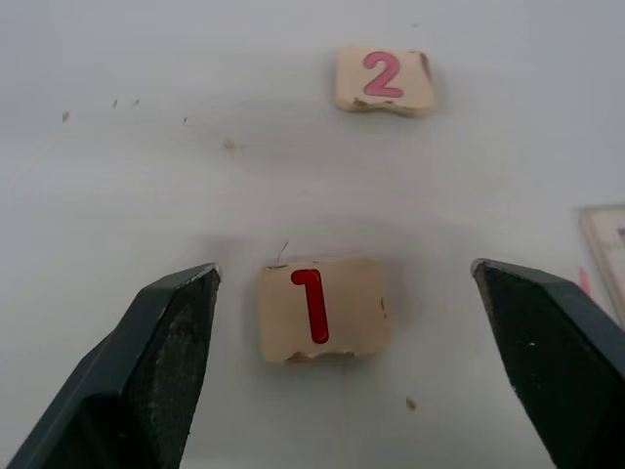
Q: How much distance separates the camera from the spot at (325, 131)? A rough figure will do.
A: approx. 14 centimetres
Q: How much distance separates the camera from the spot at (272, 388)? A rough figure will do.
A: approx. 10 centimetres
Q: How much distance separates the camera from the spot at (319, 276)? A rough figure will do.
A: approx. 11 centimetres
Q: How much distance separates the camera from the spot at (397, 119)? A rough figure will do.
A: approx. 14 centimetres
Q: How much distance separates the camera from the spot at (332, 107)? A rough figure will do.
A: approx. 14 centimetres
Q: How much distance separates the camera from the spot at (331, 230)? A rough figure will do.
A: approx. 12 centimetres
